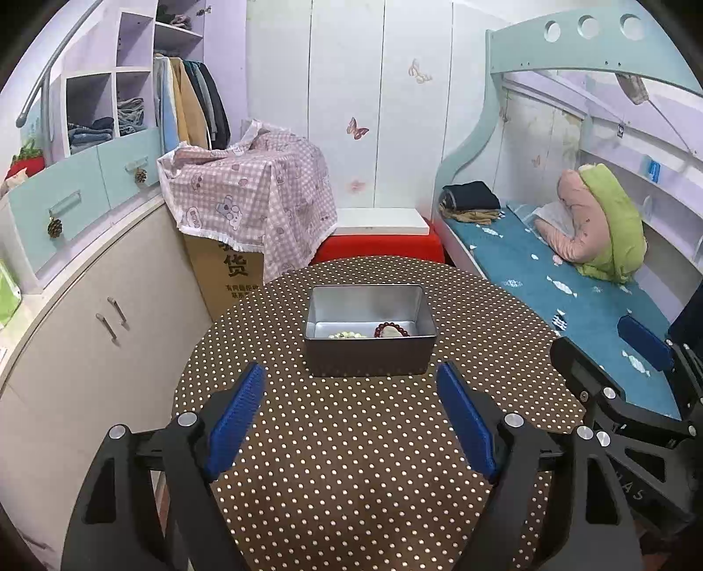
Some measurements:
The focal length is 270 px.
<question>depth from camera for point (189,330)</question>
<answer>1030 millimetres</answer>
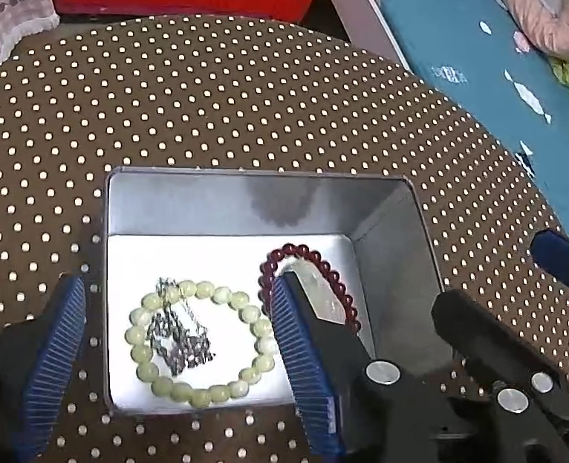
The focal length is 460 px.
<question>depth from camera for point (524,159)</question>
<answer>908 millimetres</answer>
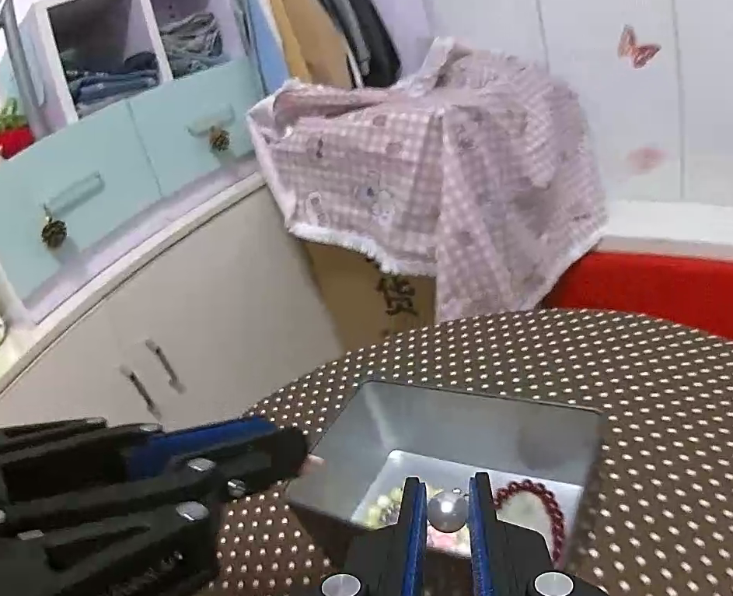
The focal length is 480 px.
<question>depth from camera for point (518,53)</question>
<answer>1330 millimetres</answer>
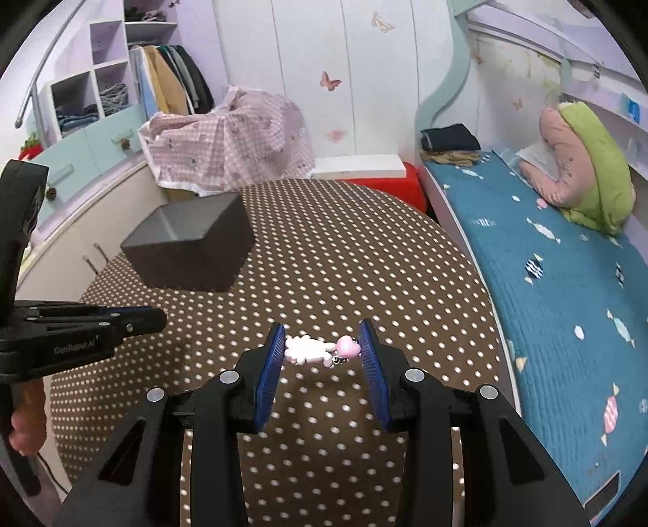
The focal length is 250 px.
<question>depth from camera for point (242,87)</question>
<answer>1201 millimetres</answer>
